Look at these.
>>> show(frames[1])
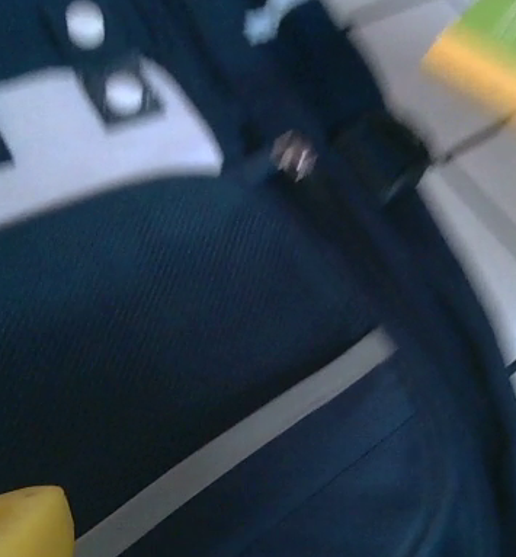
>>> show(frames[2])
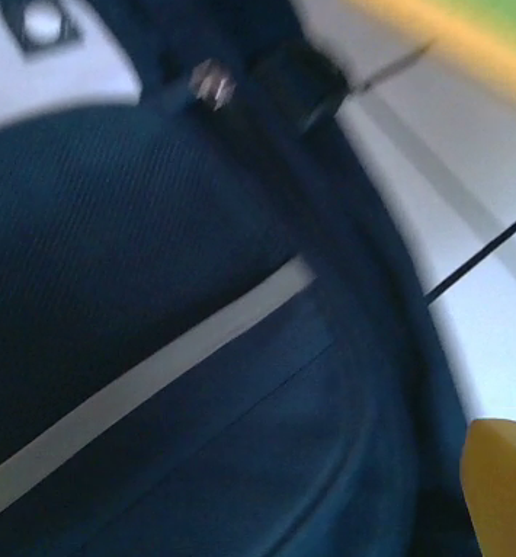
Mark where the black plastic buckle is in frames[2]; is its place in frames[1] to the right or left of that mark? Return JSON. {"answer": "right"}
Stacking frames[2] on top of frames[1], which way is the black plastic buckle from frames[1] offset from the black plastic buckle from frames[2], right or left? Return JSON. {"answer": "right"}
